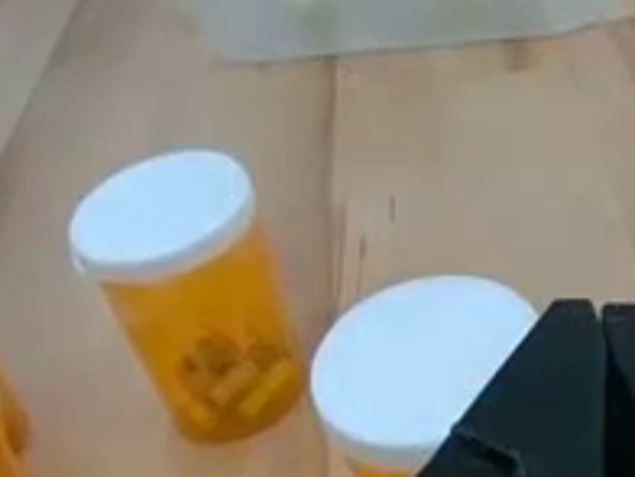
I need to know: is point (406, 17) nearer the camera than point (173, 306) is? no
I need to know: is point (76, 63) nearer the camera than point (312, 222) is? no
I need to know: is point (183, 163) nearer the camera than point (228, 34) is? yes
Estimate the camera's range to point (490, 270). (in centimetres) Roughly 31.8 cm from the viewpoint.
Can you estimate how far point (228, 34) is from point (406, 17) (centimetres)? I'd say 7.9 cm.
